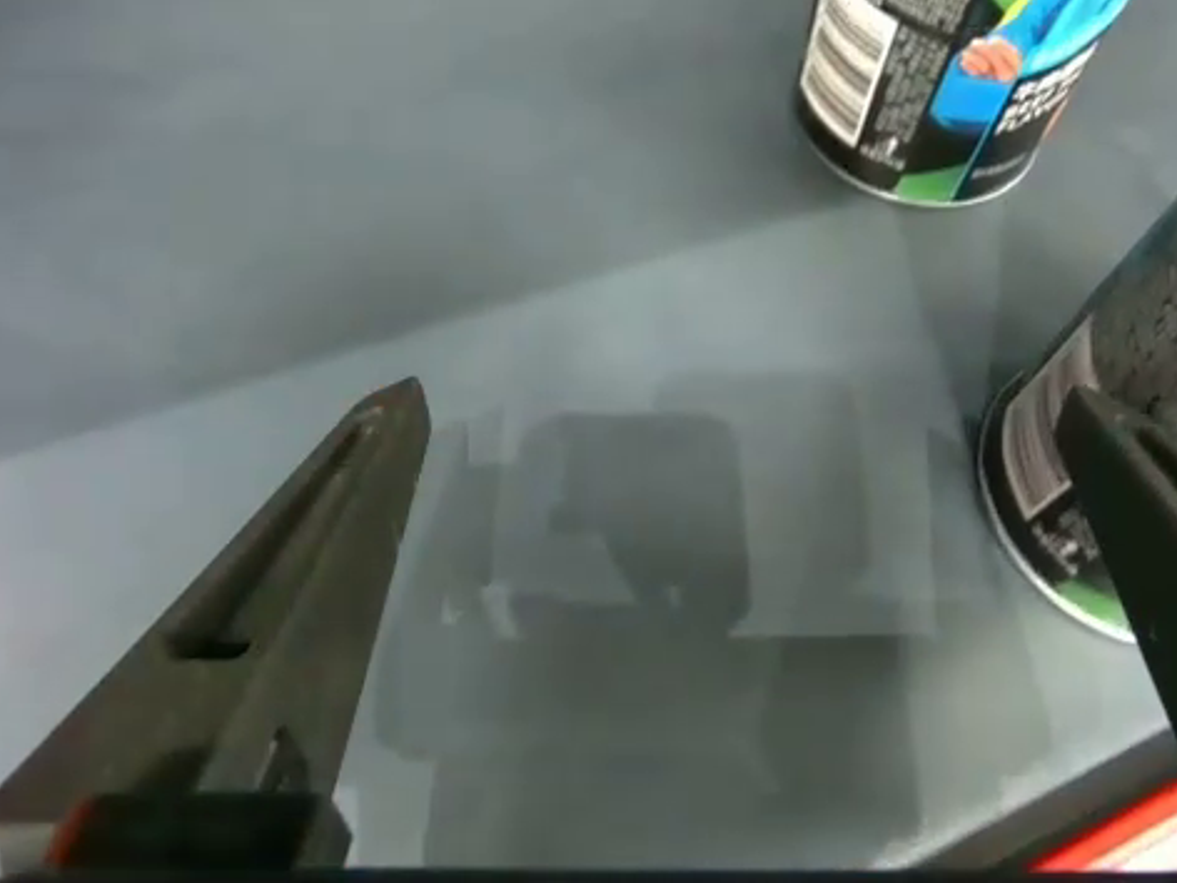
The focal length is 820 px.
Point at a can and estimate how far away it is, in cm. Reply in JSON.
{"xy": [946, 63], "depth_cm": 17.2}
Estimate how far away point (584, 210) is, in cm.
20.7
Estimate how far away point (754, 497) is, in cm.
17.2
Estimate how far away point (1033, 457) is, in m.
0.155
